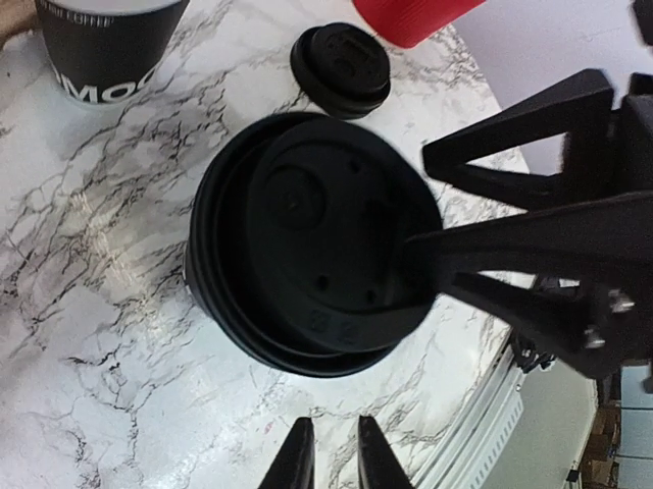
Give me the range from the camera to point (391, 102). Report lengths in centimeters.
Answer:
30.6 cm.
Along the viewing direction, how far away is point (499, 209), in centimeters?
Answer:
39.6 cm.
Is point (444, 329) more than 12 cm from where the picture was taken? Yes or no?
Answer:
Yes.
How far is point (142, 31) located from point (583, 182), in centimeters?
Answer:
18.9 cm.
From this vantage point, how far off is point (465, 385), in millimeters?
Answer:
309 mm.
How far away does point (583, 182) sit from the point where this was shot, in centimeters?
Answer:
10.9 cm.
